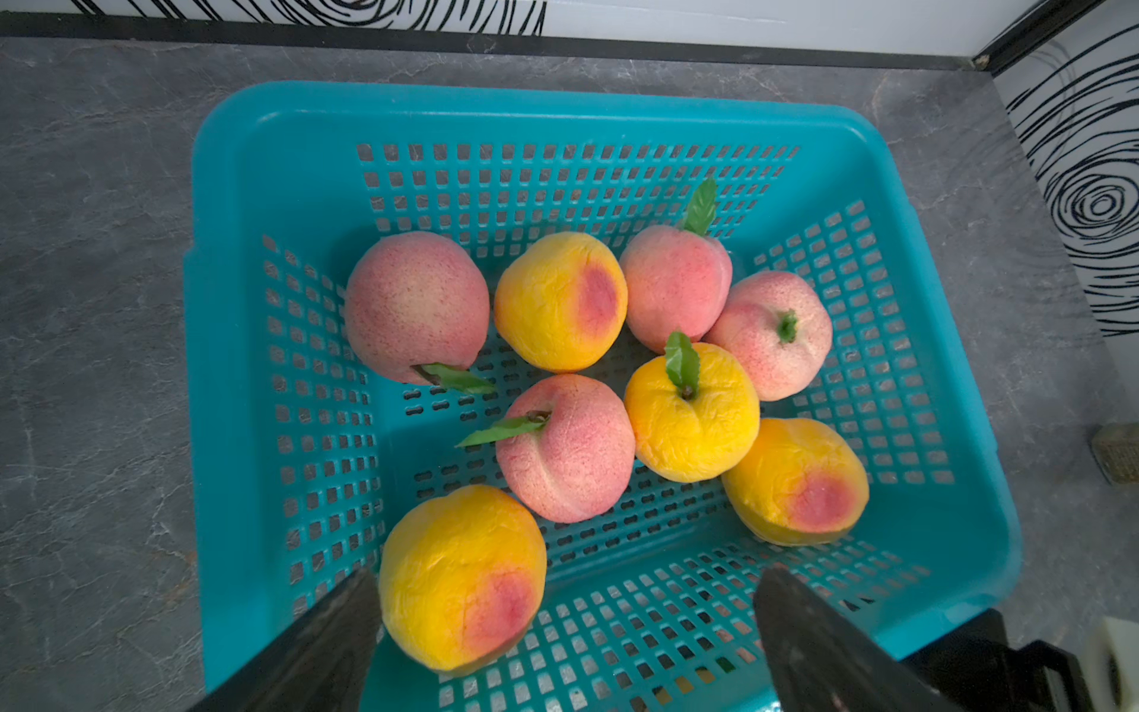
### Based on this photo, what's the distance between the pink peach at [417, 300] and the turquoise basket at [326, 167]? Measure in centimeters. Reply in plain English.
roughly 6.5 centimeters

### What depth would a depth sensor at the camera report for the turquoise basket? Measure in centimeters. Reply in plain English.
The camera is 17.2 centimeters from the turquoise basket.

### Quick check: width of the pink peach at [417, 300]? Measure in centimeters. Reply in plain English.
About 6.6 centimeters across.

